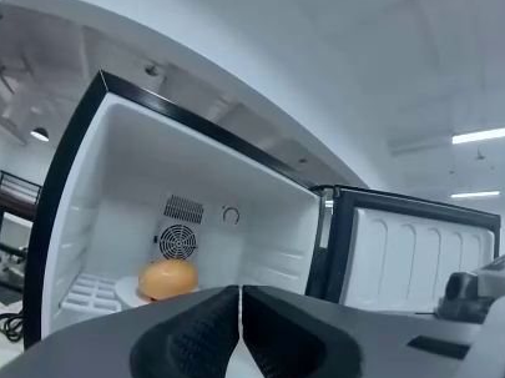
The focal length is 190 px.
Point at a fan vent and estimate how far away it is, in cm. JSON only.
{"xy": [178, 240], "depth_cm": 39.8}
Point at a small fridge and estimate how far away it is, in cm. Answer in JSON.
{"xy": [145, 182], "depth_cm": 36.6}
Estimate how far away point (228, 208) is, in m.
0.47
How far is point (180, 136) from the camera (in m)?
0.22
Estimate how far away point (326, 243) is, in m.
0.32
